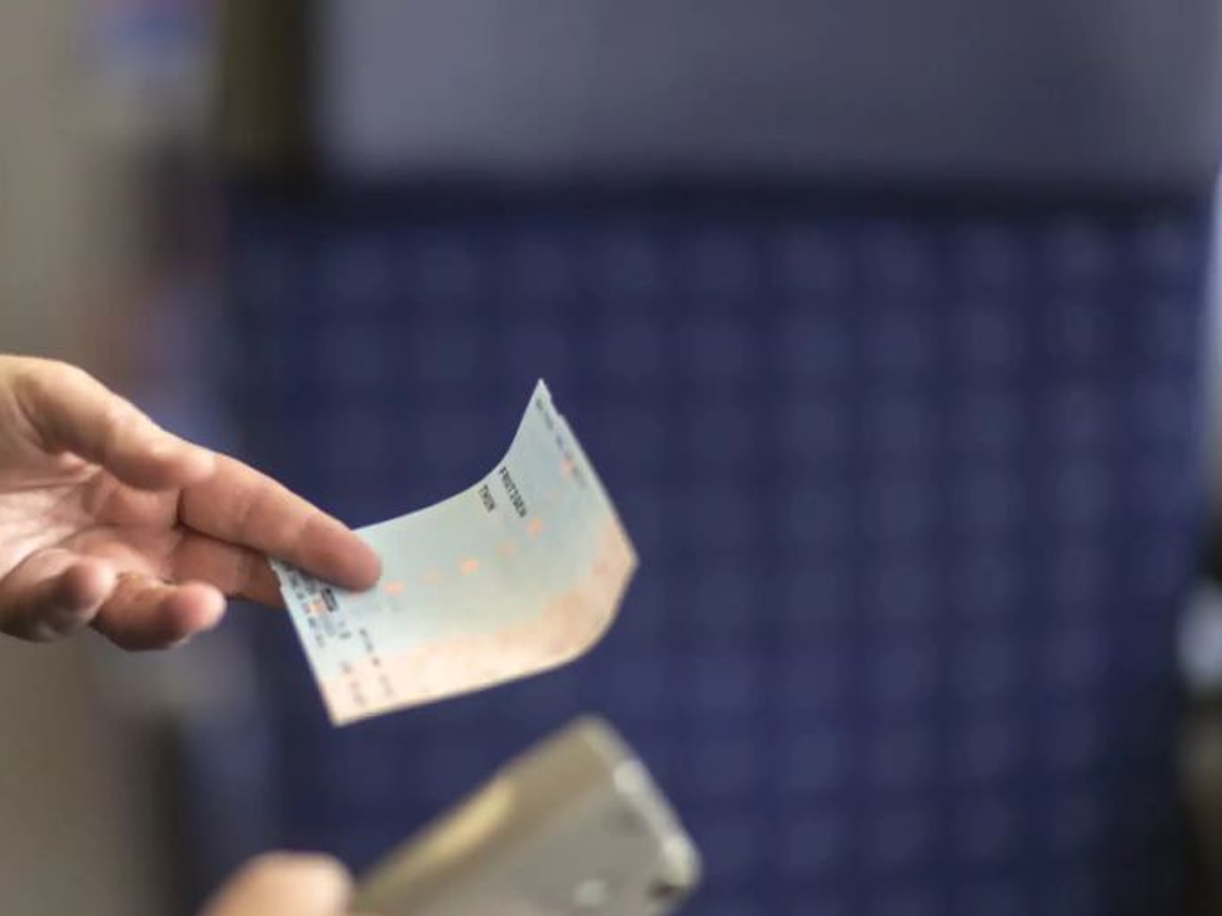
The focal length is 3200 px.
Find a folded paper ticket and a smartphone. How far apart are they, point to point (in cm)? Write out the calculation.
Folded paper ticket: pixel (474, 582), depth ≈ 110.8 cm
Smartphone: pixel (544, 853), depth ≈ 93.1 cm
Difference in the image plane ≈ 7.9 cm
Depth difference = 110.8 − 93.1 = 17.7 cm
Straight-line distance = √(difference in the image plane² + depth difference²) = √(7.9² + 17.7²) = 19.4 cm
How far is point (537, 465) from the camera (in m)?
1.12
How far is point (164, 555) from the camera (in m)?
1.20
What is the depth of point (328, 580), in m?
1.15
